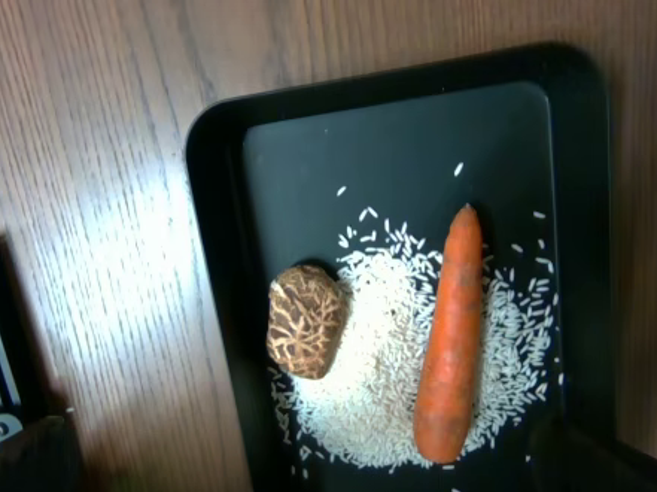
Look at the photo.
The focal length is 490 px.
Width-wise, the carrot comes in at 23 millimetres.
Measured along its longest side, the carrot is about 136 millimetres.
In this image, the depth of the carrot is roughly 252 millimetres.
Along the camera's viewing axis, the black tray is 239 millimetres out.
